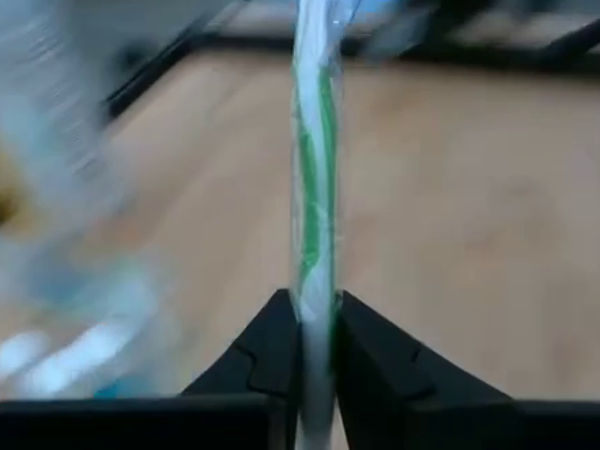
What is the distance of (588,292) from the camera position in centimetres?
32.9

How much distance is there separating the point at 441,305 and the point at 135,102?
1.509 ft

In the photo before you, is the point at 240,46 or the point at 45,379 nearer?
the point at 45,379

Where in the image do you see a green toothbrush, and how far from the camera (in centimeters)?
(314, 184), 9.3 centimeters

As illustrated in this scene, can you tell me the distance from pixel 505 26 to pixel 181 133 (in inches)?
17.96

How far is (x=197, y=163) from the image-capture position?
0.470 meters

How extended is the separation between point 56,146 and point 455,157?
0.364 metres

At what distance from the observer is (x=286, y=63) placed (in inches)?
24.42

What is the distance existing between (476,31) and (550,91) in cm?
13.7

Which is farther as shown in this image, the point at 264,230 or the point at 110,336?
the point at 264,230

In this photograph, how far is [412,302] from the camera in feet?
1.088

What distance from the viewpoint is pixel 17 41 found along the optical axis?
0.278 m

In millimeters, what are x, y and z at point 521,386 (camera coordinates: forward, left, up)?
(283, -139, -102)

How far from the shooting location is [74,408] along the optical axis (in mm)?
34

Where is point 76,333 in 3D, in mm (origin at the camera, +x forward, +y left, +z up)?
(325, 171, -83)

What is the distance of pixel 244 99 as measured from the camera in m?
0.558

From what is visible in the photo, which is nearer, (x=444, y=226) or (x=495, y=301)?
(x=495, y=301)

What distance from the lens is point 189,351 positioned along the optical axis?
310mm
